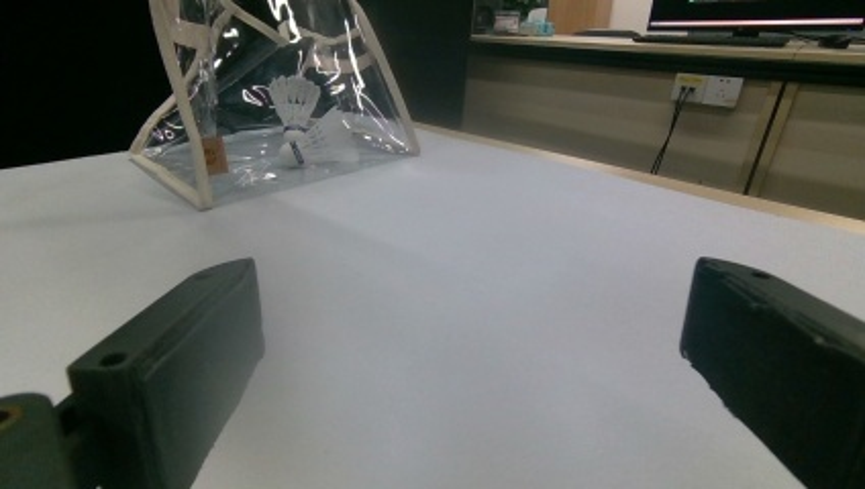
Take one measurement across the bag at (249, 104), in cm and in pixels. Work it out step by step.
Physical size ≈ 24.2 cm
Edge pixels: (164, 104), (404, 104)
Size in the image = 404 - 164 = 240 px
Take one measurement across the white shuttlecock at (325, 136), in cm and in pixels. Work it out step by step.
Physical size ≈ 7.2 cm
Edge pixels: (283, 138), (351, 135)
Size in the image = sqrt((351 - 283)^2 + (138 - 135)^2) = 68 px
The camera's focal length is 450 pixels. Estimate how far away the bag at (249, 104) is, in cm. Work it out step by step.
Depth = focal length * physical size / size in the image = 450 * 24.2 / 240 = 45.4 cm
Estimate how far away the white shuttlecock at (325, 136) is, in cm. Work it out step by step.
Depth = focal length * physical size / size in the image = 450 * 7.2 / 68 = 47.6 cm
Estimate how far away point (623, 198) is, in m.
0.406
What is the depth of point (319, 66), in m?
0.447
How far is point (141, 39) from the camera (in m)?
0.661
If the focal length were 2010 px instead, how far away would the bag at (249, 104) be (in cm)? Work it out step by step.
Depth = focal length * physical size / size in the image = 2010 * 24.2 / 240 = 202.7 cm
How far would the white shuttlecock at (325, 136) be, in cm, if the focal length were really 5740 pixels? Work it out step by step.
Depth = focal length * physical size / size in the image = 5740 * 7.2 / 68 = 607.8 cm
